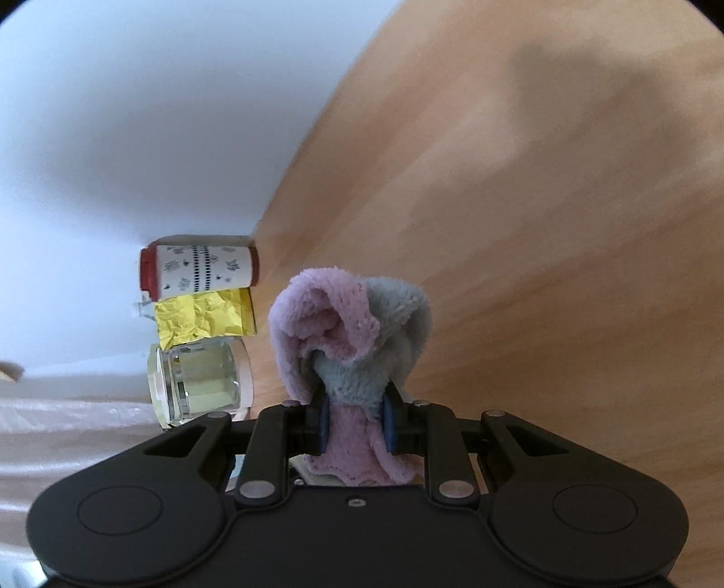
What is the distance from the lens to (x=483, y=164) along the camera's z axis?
15.9 centimetres

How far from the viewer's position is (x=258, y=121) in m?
0.294

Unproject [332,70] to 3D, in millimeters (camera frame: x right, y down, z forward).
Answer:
(-29, -226, 252)

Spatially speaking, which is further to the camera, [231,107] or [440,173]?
[231,107]

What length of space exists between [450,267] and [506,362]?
64mm

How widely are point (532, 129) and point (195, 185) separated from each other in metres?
0.378

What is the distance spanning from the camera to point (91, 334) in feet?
2.246

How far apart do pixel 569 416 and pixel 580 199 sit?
3.88 inches

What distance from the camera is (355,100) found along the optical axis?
0.249 m

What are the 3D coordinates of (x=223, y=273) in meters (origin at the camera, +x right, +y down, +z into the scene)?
(-0.216, -0.062, 0.480)

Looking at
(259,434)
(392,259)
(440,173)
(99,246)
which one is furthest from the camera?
(99,246)

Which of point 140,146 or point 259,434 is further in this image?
point 140,146

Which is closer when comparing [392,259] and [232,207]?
[392,259]

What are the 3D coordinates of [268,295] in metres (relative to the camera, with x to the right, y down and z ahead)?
(-0.142, -0.027, 0.482)

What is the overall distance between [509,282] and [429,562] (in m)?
0.143

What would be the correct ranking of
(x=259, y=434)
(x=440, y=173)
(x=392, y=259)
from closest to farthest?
(x=259, y=434) → (x=440, y=173) → (x=392, y=259)

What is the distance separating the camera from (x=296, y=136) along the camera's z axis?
33.4 centimetres

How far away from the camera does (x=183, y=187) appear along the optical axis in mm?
351

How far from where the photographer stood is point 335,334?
111 millimetres

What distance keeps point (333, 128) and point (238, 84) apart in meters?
0.102

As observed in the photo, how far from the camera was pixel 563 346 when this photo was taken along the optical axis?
0.440 feet

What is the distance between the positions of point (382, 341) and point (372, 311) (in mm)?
11

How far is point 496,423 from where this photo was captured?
0.084 metres
